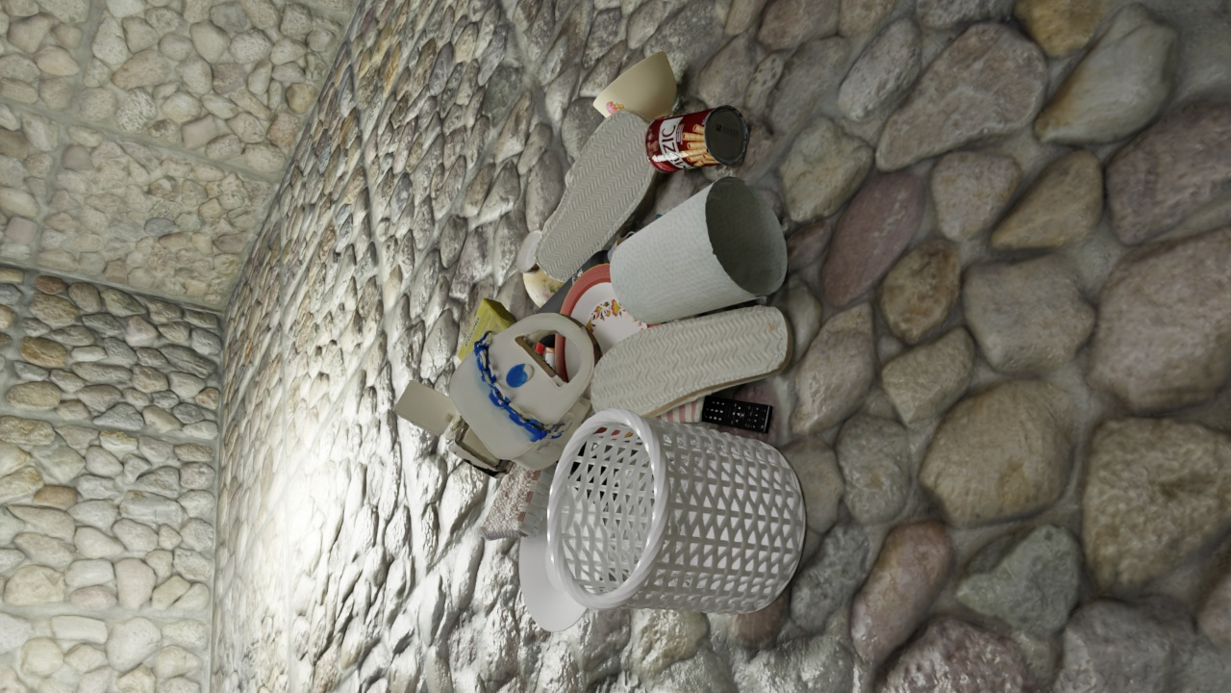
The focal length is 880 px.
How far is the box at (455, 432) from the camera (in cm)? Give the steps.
Endpoints: (402, 392), (510, 466)
True size ≈ 18.8 cm
Apparent size = √((510 - 402)² + (466 - 392)²) = 131 px
Depth = focal length · true size / apparent size = 880 · 18.8 / 131 = 126.3 cm
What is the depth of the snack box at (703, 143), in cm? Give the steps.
Endpoints: (645, 145), (749, 133)
True size ≈ 12.9 cm
Apparent size = √((749 - 645)² + (145 - 133)²) = 105 px
Depth = focal length · true size / apparent size = 880 · 12.9 / 105 = 108.1 cm
